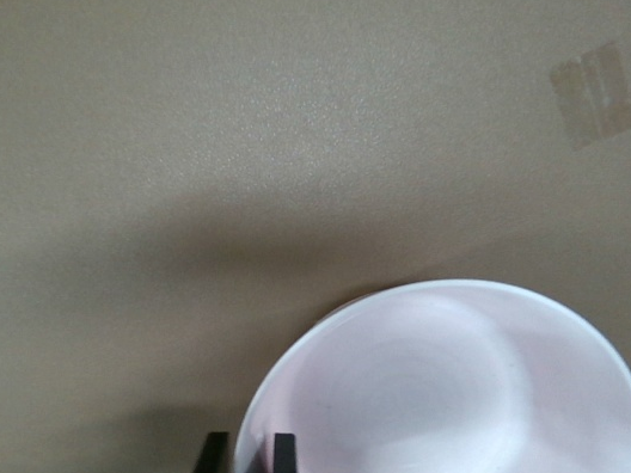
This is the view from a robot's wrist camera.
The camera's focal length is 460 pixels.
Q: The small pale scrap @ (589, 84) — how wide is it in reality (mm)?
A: 22mm
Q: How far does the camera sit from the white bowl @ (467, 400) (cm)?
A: 16.2cm
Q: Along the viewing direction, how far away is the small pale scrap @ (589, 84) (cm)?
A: 15.3cm
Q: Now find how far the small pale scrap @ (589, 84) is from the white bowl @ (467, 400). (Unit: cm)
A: 11.4cm
